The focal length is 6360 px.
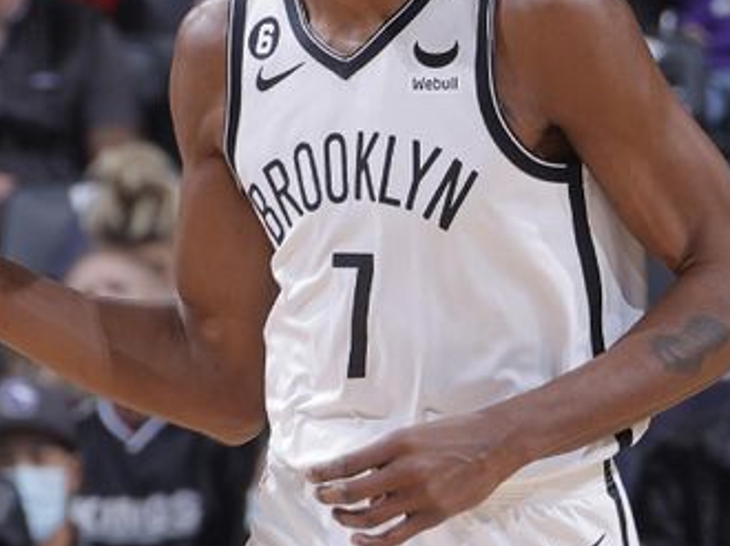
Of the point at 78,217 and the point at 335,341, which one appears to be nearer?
the point at 335,341

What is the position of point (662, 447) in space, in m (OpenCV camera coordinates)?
(0.75, 0.44, 16.01)

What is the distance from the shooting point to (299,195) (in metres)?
8.00

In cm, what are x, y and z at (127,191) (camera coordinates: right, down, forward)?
(-64, -22, 1710)

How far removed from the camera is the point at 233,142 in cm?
827

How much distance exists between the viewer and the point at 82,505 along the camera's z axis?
1648cm

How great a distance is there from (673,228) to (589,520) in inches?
15.1

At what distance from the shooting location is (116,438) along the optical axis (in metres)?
16.5

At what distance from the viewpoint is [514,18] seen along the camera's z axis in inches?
310

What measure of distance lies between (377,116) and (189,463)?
8.62m

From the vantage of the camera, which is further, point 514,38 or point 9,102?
point 9,102

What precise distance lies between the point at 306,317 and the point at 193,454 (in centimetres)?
846

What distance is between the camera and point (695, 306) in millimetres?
7909

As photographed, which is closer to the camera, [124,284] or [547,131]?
[547,131]

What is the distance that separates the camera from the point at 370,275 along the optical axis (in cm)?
791

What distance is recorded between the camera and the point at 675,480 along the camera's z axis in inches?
634

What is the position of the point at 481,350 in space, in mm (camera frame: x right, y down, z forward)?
(145, 96, 7925)

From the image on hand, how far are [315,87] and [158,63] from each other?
11264 mm

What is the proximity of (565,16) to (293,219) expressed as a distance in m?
0.48

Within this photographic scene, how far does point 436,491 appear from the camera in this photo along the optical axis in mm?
7328

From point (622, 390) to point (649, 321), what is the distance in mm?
222
